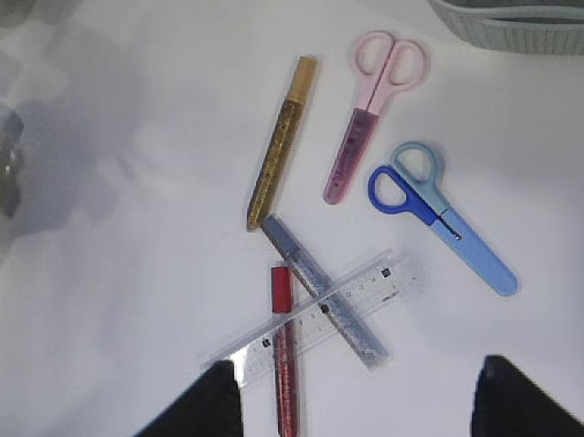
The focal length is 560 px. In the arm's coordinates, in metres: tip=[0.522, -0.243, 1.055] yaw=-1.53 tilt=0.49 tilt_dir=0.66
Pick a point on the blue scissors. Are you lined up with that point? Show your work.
Blue scissors: at (443, 220)
Where the gripper would land: (463, 280)
Error right in the image ≈ -0.013 m
Error up in the image ≈ 0.041 m
Image right, in the arm's axes = (cos(yaw), sin(yaw)) = (cos(-1.53), sin(-1.53)) = (0.041, -0.999)
Image up, in the arm's axes = (-sin(yaw), cos(yaw)) = (0.999, 0.041)
Move = error right × image right + error up × image up = -0.013 × (0.041, -0.999) + 0.041 × (0.999, 0.041) = (0.040, 0.015) m
Target = tip + move = (0.522, -0.243) + (0.040, 0.015) = (0.562, -0.228) m
Length of the move = √(0.040² + 0.015²) = 0.043 m
Lined up (within 0.02 m)? 0.043 ≥ 0.02, so no
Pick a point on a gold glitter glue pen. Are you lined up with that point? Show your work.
Gold glitter glue pen: at (278, 143)
Where the gripper would land: (463, 280)
Error right in the image ≈ -0.131 m
Error up in the image ≈ 0.096 m
Image right, in the arm's axes = (cos(yaw), sin(yaw)) = (cos(-1.53), sin(-1.53)) = (0.041, -0.999)
Image up, in the arm's axes = (-sin(yaw), cos(yaw)) = (0.999, 0.041)
Move = error right × image right + error up × image up = -0.131 × (0.041, -0.999) + 0.096 × (0.999, 0.041) = (0.091, 0.135) m
Target = tip + move = (0.522, -0.243) + (0.091, 0.135) = (0.613, -0.108) m
Length of the move = √(0.091² + 0.135²) = 0.163 m
Lined up (within 0.02 m)? 0.163 ≥ 0.02, so no
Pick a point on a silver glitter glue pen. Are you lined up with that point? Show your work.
Silver glitter glue pen: at (323, 289)
Where the gripper would land: (463, 280)
Error right in the image ≈ -0.096 m
Error up in the image ≈ -0.008 m
Image right, in the arm's axes = (cos(yaw), sin(yaw)) = (cos(-1.53), sin(-1.53)) = (0.041, -0.999)
Image up, in the arm's axes = (-sin(yaw), cos(yaw)) = (0.999, 0.041)
Move = error right × image right + error up × image up = -0.096 × (0.041, -0.999) + (-0.008) × (0.999, 0.041) = (-0.012, 0.096) m
Target = tip + move = (0.522, -0.243) + (-0.012, 0.096) = (0.510, -0.147) m
Length of the move = √((-0.012)² + 0.096²) = 0.097 m
Lined up (within 0.02 m)? 0.097 ≥ 0.02, so no
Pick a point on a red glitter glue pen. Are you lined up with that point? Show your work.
Red glitter glue pen: at (285, 369)
Where the gripper would land: (463, 280)
Error right in the image ≈ -0.123 m
Error up in the image ≈ -0.064 m
Image right, in the arm's axes = (cos(yaw), sin(yaw)) = (cos(-1.53), sin(-1.53)) = (0.041, -0.999)
Image up, in the arm's axes = (-sin(yaw), cos(yaw)) = (0.999, 0.041)
Move = error right × image right + error up × image up = -0.123 × (0.041, -0.999) + (-0.064) × (0.999, 0.041) = (-0.069, 0.120) m
Target = tip + move = (0.522, -0.243) + (-0.069, 0.120) = (0.453, -0.123) m
Length of the move = √((-0.069)² + 0.120²) = 0.138 m
Lined up (within 0.02 m)? 0.138 ≥ 0.02, so no
